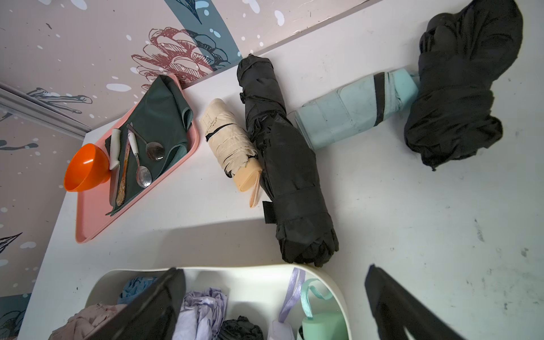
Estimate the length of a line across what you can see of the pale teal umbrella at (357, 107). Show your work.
Physical size ≈ 6.7 cm
Endpoints: (347, 83), (367, 129)
Size in the image = √((367 − 347)² + (129 − 83)²) = 50 px
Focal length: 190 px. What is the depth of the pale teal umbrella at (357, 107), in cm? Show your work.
Depth = focal length × physical size ÷ size in the image = 190 × 6.7 ÷ 50 = 25.5 cm
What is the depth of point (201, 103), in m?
0.440
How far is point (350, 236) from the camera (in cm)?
24.2
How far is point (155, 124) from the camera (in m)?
0.465
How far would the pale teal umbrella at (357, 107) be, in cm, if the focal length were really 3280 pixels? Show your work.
Depth = focal length × physical size ÷ size in the image = 3280 × 6.7 ÷ 50 = 439.5 cm
